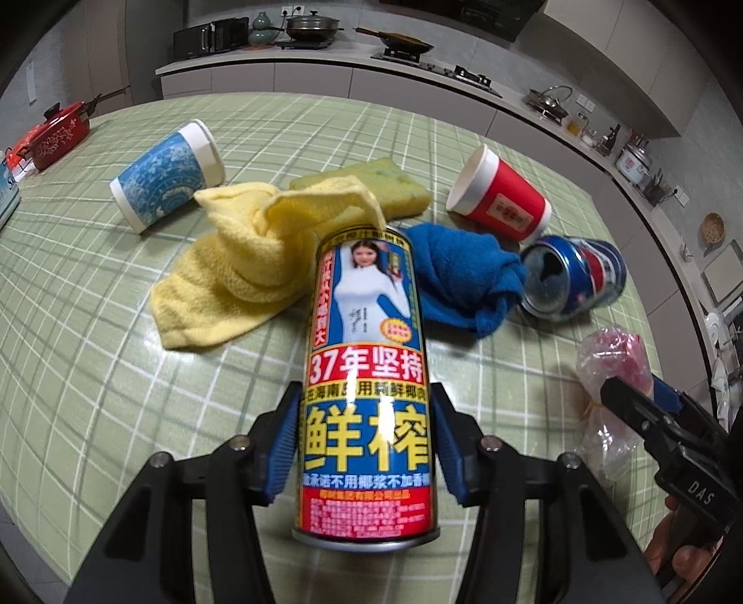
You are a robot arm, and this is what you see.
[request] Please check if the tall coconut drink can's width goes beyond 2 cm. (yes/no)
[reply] yes
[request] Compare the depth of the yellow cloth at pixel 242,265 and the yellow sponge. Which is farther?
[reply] the yellow sponge
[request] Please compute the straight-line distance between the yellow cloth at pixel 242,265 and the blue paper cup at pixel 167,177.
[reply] 10.6 cm
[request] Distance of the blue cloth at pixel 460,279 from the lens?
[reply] 15.4 cm
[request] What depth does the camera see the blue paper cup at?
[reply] 14.9 cm
